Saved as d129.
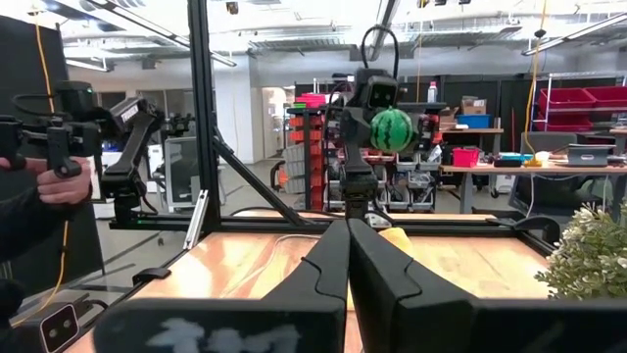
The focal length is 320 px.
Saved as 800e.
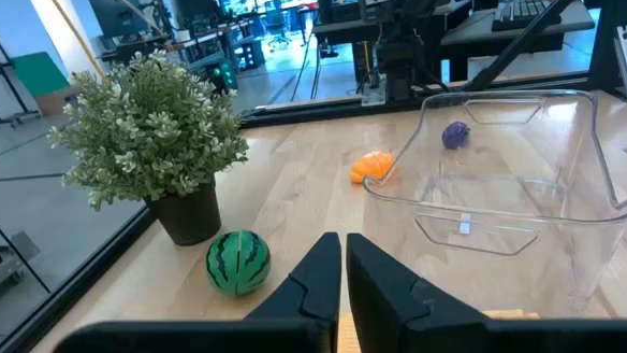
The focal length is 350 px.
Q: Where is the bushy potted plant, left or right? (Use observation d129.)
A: right
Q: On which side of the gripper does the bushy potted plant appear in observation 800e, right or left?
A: left
